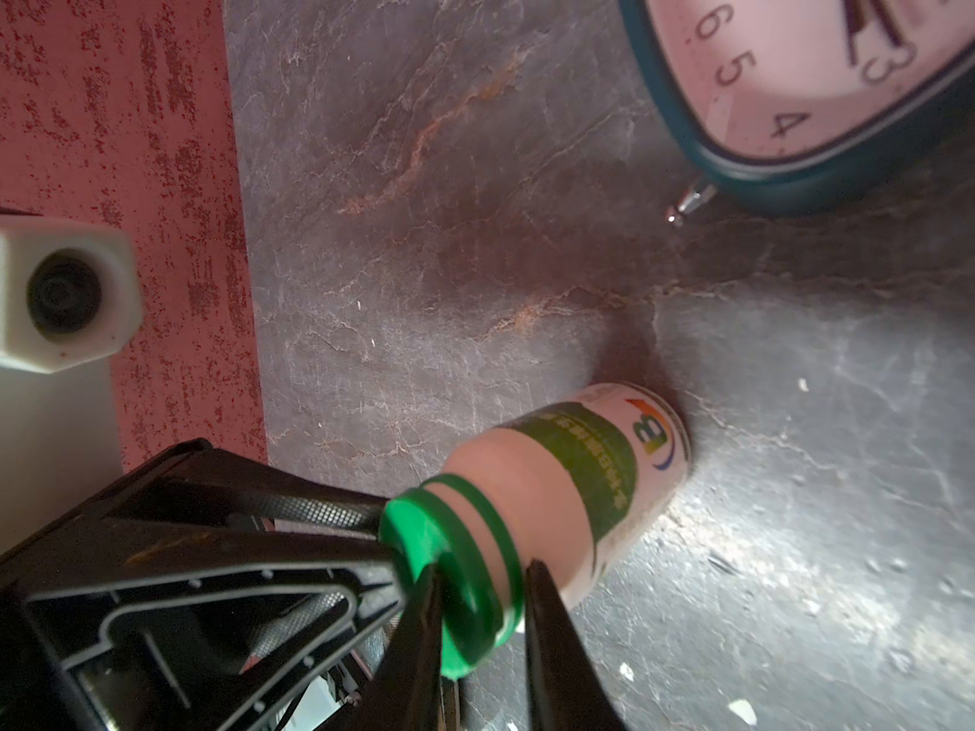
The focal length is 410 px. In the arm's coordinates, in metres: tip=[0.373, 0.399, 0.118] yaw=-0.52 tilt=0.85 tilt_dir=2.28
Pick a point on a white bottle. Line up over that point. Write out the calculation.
White bottle: at (555, 488)
Where the gripper would land: (473, 590)
Gap right in the picture ≈ 0.001 m
Gap up in the picture ≈ 0.014 m
Picture right, in the arm's axes = (cos(yaw), sin(yaw)) = (cos(-0.52), sin(-0.52)) = (0.868, -0.497)
Picture up, in the arm's axes = (-sin(yaw), cos(yaw)) = (0.497, 0.868)
Move = gap right × picture right + gap up × picture up = 0.001 × (0.868, -0.497) + 0.014 × (0.497, 0.868) = (0.008, 0.012) m
Target = tip + move = (0.373, 0.399) + (0.008, 0.012) = (0.381, 0.411) m
Length of the move = √(0.008² + 0.012²) = 0.014 m
Already lined up (within 0.02 m)? 0.014 < 0.02, so yes
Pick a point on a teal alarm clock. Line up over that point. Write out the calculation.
Teal alarm clock: at (803, 95)
Where the gripper would land: (473, 590)
Gap right in the picture ≈ 0.039 m
Gap up in the picture ≈ 0.099 m
Picture right, in the arm's axes = (cos(yaw), sin(yaw)) = (cos(-0.52), sin(-0.52)) = (0.868, -0.497)
Picture up, in the arm's axes = (-sin(yaw), cos(yaw)) = (0.497, 0.868)
Move = gap right × picture right + gap up × picture up = 0.039 × (0.868, -0.497) + 0.099 × (0.497, 0.868) = (0.083, 0.067) m
Target = tip + move = (0.373, 0.399) + (0.083, 0.067) = (0.456, 0.466) m
Length of the move = √(0.083² + 0.067²) = 0.107 m
Already lined up (within 0.02 m)? 0.107 ≥ 0.02, so no
